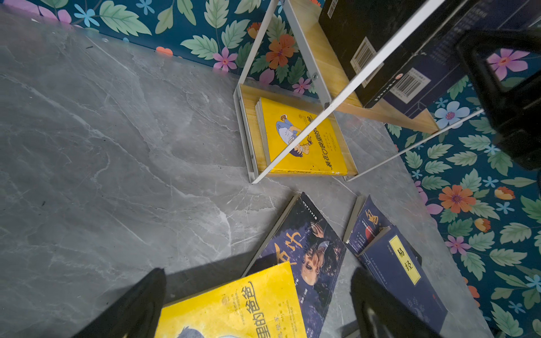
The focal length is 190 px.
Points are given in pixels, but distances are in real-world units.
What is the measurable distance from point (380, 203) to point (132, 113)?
61.7 cm

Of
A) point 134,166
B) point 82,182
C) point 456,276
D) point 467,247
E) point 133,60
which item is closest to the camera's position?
point 82,182

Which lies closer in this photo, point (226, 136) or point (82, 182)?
point (82, 182)

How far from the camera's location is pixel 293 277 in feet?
0.992

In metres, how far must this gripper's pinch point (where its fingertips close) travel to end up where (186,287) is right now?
0.201

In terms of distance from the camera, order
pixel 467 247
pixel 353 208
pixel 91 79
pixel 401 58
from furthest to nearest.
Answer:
pixel 467 247, pixel 353 208, pixel 91 79, pixel 401 58

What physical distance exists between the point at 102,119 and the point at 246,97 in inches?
9.63

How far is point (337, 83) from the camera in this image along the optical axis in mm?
213

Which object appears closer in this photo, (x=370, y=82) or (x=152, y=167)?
(x=370, y=82)

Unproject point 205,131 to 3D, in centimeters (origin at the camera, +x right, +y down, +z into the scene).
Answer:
(-10.2, -7.0, 35.8)

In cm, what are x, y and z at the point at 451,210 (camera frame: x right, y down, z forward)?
(66.2, 12.7, 65.0)

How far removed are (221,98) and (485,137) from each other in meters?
0.808

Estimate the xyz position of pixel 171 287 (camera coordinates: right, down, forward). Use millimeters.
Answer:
(-111, 137, 240)

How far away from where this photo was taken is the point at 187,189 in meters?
0.298

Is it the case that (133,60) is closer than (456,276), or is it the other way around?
(133,60)

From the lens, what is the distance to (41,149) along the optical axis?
235 millimetres

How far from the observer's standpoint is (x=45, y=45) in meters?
0.288

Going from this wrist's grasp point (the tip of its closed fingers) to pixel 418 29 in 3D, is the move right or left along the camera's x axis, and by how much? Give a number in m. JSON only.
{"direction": "right", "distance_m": 0.130}

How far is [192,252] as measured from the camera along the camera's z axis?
0.875 ft

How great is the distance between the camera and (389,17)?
17.2 centimetres

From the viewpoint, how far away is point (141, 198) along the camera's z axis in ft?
0.866

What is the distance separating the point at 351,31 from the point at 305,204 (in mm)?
256

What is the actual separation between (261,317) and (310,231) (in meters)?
0.158

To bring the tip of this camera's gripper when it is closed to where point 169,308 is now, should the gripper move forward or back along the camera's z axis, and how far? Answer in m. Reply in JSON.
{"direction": "forward", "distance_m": 0.107}

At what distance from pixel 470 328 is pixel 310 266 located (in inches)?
21.42

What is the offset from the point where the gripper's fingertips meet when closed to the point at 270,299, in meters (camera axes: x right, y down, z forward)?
(0.015, 0.112, 0.163)

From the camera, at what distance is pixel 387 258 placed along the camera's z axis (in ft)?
1.313
